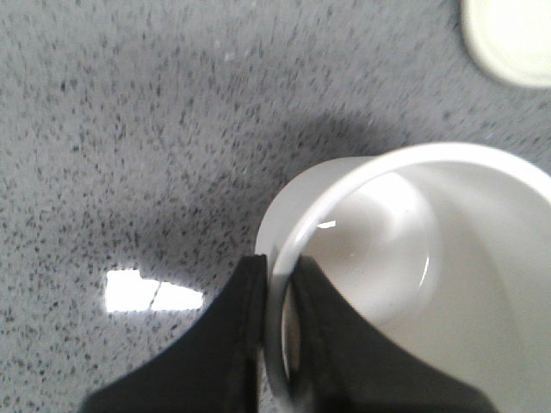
Pixel column 452, row 218 is at a depth of one hundred seventy-two millimetres.
The distance between the lens and the glossy white mug @ column 413, row 259 is one hundred ninety millimetres.
Pixel column 337, row 65 lies at roughly two hundred millimetres from the camera.
The distance of pixel column 337, row 65 from the glossy white mug @ column 413, row 259 is about ninety-six millimetres.
Between pixel column 164, row 335 and pixel column 535, row 188, the lens is nearest to pixel column 535, row 188.
Depth comparison of pixel column 149, row 25 and pixel column 516, row 348: the farther is pixel column 149, row 25.
Looking through the camera, pixel column 7, row 338 is about one hundred eighty-five millimetres away.
